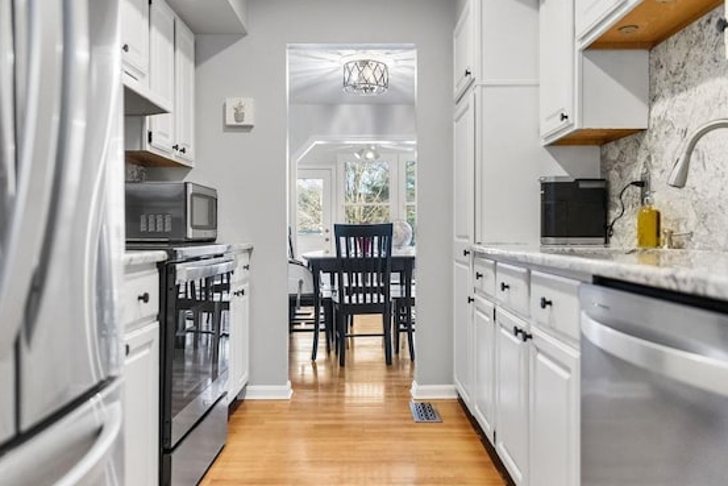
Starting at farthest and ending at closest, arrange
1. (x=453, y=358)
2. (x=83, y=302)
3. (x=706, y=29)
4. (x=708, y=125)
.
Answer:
1. (x=453, y=358)
2. (x=706, y=29)
3. (x=708, y=125)
4. (x=83, y=302)

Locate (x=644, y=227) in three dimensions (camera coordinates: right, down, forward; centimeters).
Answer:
(107, -6, 209)

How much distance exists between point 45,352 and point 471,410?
2.29 meters

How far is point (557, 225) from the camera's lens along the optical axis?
97.4 inches

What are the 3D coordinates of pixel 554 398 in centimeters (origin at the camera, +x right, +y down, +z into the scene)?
(53, 43, 150)

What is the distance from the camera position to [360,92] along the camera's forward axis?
4896mm

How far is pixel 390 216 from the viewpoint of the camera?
25.6 feet

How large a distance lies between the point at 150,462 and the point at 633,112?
7.29 feet

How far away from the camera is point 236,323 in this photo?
9.51 feet

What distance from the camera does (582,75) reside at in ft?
7.27

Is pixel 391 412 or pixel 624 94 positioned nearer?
pixel 624 94

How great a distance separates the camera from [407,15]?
3280 mm

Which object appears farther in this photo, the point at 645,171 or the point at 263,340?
the point at 263,340

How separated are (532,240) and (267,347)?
1.65m

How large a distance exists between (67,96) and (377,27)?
284 centimetres

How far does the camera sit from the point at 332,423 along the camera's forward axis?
111 inches

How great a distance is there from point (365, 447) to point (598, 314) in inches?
65.0

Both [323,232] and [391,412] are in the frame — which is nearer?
[391,412]

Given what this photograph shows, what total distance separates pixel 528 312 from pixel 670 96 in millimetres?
1038

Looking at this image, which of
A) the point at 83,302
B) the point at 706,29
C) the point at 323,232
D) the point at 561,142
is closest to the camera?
the point at 83,302

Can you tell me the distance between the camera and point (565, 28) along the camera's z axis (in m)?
2.33

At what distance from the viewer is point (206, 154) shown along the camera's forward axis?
10.7 feet

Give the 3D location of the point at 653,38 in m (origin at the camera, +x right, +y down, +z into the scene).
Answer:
(1.12, -0.79, 2.11)
